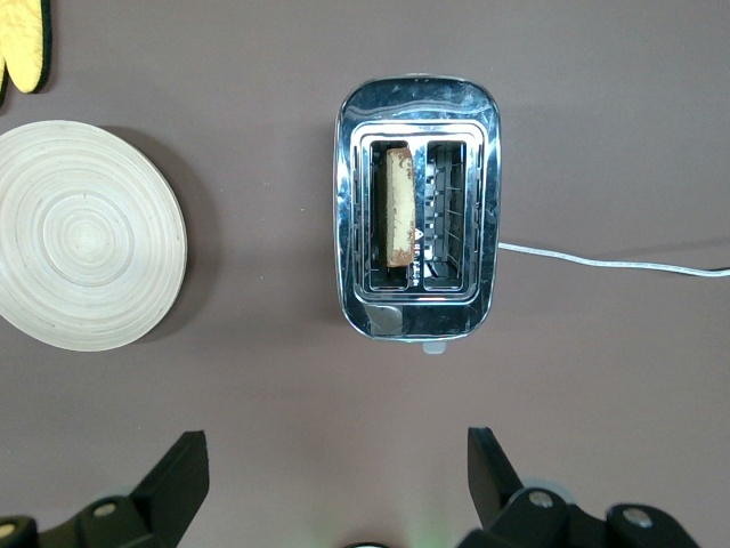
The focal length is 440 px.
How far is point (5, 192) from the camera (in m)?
0.573
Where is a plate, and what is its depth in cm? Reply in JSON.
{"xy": [95, 242], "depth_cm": 60.0}
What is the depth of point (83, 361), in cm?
64.9
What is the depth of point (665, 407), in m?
0.631
